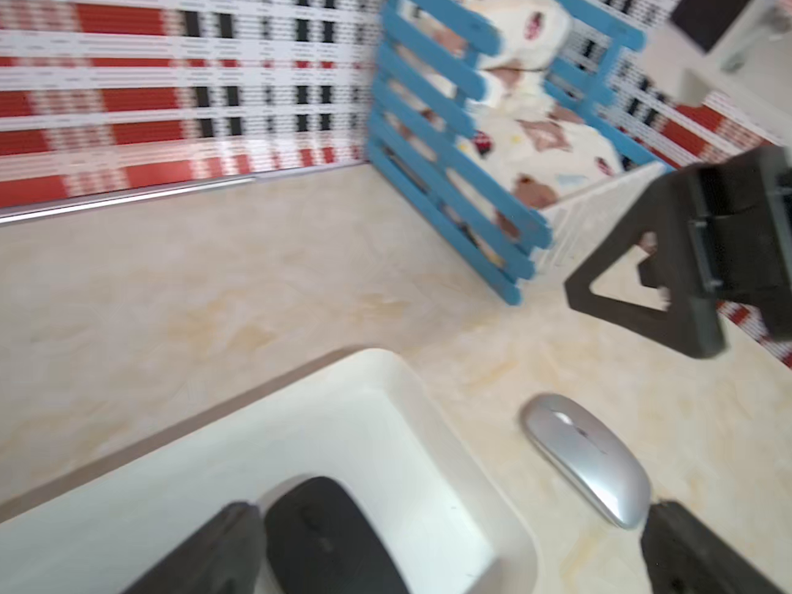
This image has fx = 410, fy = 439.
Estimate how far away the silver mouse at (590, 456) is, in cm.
34.5
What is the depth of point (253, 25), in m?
0.438
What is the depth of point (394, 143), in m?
0.516
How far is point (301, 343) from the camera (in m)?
0.355
